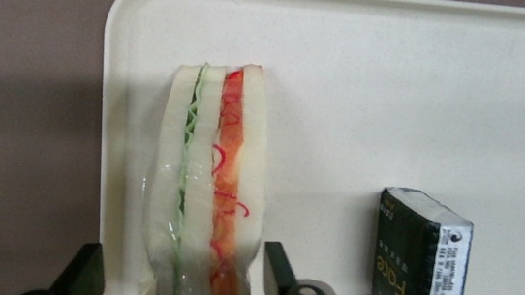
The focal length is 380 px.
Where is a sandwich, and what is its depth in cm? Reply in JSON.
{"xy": [206, 216], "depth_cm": 14.9}
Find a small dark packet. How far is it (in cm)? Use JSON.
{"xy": [419, 263], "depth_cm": 18.5}
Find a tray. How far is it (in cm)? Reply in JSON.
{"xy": [348, 89], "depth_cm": 22.4}
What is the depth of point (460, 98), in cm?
22.8
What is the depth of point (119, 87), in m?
0.22
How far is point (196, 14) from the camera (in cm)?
21.4
